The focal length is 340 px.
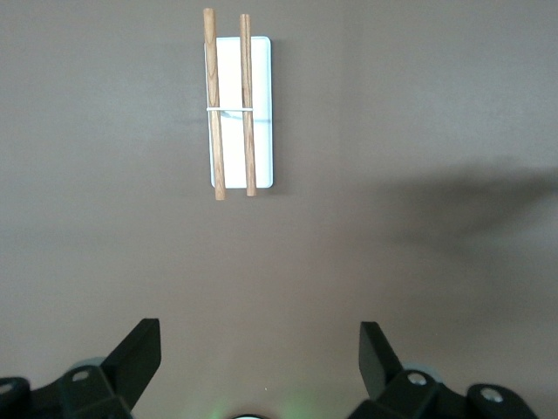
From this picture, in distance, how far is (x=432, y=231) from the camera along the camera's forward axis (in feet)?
1.920

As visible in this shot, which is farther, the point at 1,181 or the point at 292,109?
the point at 1,181

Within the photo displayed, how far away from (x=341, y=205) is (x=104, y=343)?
20.80 inches

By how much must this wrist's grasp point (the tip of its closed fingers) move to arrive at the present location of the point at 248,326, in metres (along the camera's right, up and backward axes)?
(-0.051, -0.150, -0.470)

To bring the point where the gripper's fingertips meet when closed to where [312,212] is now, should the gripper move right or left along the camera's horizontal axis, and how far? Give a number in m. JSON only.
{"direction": "right", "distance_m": 0.064}

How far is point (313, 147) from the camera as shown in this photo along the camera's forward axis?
566 millimetres

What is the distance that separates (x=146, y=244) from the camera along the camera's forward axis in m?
0.613

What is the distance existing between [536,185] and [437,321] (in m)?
0.289

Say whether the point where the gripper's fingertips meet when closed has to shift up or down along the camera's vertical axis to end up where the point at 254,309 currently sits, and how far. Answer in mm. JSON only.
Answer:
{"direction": "down", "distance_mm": 116}

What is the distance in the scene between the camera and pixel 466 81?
1.759 ft

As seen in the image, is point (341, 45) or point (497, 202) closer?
point (341, 45)

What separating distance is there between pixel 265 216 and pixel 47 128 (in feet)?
1.331

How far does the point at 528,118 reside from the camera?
1.779 ft

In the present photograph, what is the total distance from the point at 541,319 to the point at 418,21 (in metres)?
0.561

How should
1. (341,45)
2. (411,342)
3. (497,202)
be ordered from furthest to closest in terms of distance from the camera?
(411,342) > (497,202) > (341,45)

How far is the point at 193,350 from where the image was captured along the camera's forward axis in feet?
2.130

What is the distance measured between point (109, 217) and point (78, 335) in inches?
9.89

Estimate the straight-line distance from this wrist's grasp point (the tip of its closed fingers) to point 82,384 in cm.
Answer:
8.1

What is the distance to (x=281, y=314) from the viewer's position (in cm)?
62.7

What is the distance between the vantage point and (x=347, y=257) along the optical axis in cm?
60.1

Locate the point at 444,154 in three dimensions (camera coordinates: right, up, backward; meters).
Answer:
(0.270, 0.097, -0.560)

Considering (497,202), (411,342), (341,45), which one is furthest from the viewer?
(411,342)

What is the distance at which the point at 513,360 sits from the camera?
24.57 inches

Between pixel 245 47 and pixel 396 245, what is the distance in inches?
15.76

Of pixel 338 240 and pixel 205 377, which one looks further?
pixel 205 377

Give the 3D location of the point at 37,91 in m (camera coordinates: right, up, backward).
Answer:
(-0.413, 0.206, -0.567)

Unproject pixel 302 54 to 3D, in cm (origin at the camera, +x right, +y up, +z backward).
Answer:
(3.4, 25.4, -53.9)
